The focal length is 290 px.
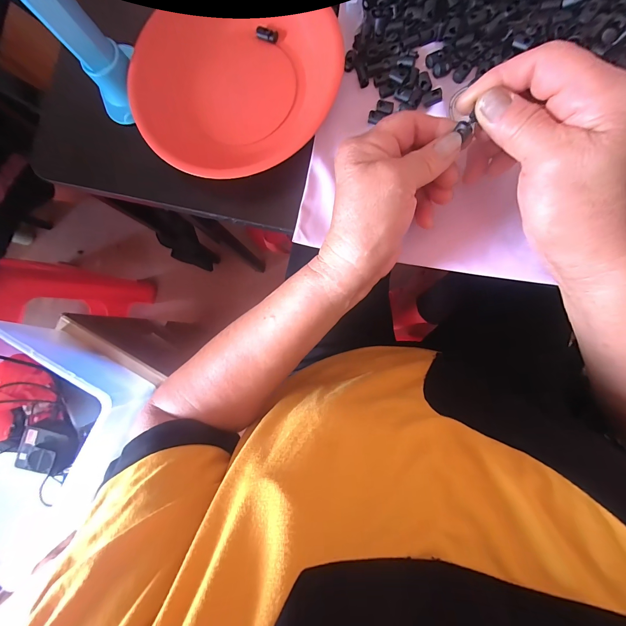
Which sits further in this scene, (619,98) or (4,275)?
(4,275)

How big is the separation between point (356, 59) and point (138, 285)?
110.7 cm

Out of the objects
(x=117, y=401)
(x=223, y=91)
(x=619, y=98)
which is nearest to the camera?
(x=619, y=98)

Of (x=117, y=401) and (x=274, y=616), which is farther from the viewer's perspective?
(x=117, y=401)

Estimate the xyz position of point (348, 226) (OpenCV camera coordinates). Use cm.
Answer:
(2.3, -5.6, 19.1)

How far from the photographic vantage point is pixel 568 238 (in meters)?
0.175

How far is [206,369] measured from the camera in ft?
0.816

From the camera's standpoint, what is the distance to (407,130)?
0.197m

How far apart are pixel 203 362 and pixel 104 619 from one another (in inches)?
6.09

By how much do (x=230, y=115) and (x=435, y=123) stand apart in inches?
7.64

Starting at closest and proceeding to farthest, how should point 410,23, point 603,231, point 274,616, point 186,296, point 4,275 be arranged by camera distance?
point 274,616
point 603,231
point 410,23
point 4,275
point 186,296

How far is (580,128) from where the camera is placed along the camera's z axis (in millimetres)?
153

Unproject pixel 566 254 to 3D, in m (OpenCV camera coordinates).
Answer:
(0.158, -0.036, 0.183)

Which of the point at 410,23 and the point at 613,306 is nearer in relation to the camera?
the point at 613,306

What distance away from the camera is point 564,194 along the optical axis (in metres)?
0.163

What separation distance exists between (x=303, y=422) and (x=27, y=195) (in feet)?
2.957

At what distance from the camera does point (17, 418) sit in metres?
0.547

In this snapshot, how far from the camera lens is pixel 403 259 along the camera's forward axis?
0.257 meters

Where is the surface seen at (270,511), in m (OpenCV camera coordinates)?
(-0.021, 0.099, 0.147)

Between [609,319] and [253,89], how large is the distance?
13.80 inches

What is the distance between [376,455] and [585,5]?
14.68 inches

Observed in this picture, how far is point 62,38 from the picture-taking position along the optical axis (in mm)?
243

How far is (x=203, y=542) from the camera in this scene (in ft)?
0.482
